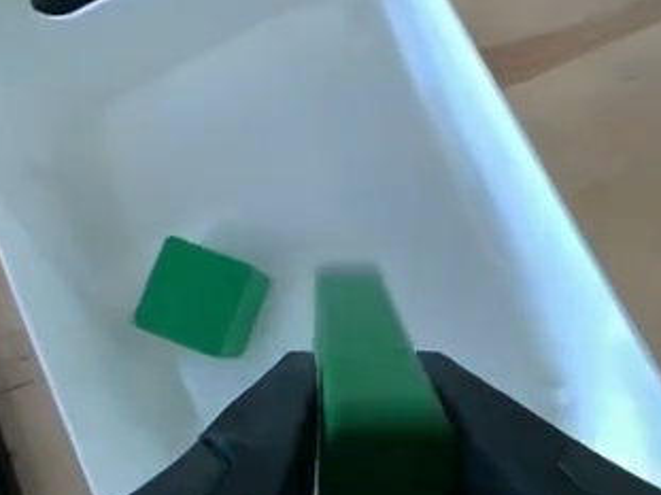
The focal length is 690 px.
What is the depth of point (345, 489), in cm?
7.9
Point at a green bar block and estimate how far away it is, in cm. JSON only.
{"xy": [370, 379], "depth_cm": 8.8}
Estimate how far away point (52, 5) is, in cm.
20.9
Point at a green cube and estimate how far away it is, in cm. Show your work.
Position in the image: (202, 294)
Edge pixels: (150, 278), (256, 321)
Apparent size = √((256 − 150)² + (321 − 278)²) = 114 px
Actual size ≈ 3.8 cm
Depth = focal length × actual size / apparent size = 690 × 3.8 / 114 = 23.0 cm
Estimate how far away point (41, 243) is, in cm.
21.6
